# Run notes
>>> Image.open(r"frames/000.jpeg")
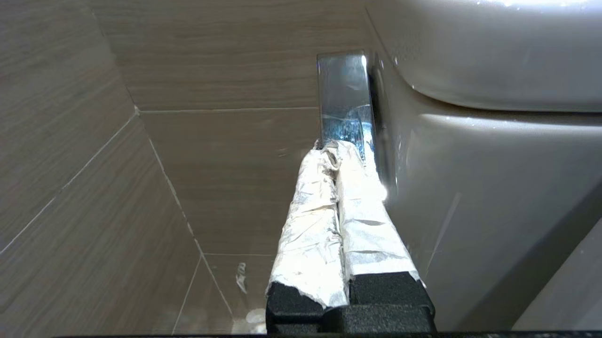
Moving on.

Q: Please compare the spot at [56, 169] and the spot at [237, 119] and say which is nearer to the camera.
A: spot at [56, 169]
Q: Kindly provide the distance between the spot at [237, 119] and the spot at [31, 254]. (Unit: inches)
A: 11.4
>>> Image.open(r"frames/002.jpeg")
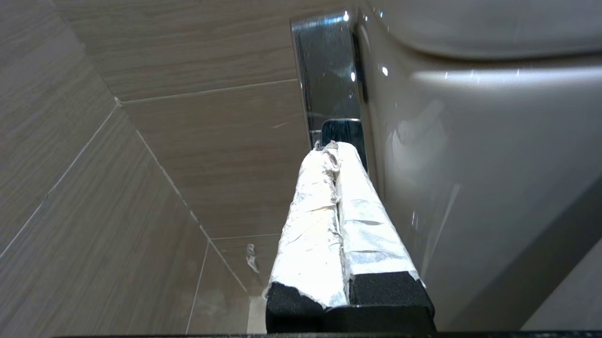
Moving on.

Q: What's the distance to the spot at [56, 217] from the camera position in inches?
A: 15.1
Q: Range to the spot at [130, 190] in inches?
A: 18.6
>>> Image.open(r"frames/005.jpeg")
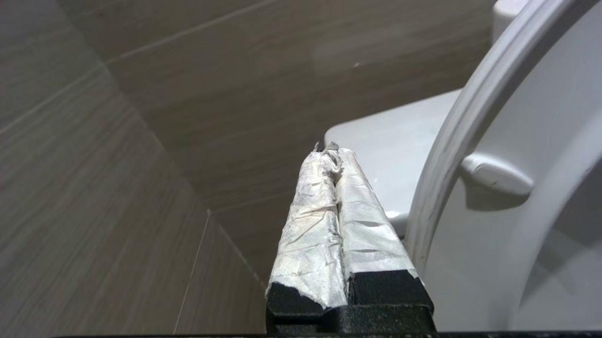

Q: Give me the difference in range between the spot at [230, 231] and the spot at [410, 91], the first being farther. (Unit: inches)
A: 5.9
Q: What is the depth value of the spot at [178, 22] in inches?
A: 16.3
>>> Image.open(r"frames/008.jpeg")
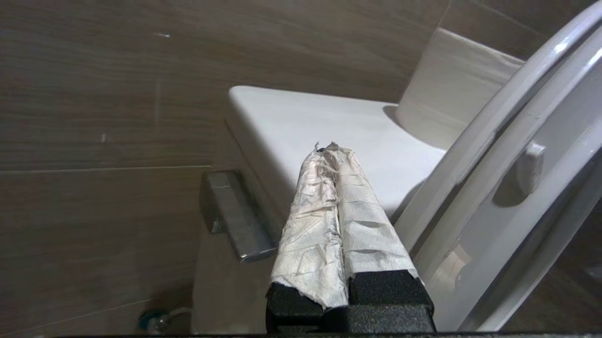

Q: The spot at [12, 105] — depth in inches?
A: 11.7
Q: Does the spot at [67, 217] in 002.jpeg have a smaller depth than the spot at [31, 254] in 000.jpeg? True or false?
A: false
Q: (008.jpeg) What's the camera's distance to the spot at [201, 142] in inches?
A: 17.5
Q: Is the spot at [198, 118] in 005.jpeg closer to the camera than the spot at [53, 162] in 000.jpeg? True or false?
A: false
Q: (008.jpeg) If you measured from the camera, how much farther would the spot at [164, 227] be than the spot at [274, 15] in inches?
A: 5.8
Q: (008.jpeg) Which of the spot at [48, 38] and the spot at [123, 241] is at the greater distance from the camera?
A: spot at [123, 241]
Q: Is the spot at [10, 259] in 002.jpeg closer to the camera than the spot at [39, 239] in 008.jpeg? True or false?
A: true
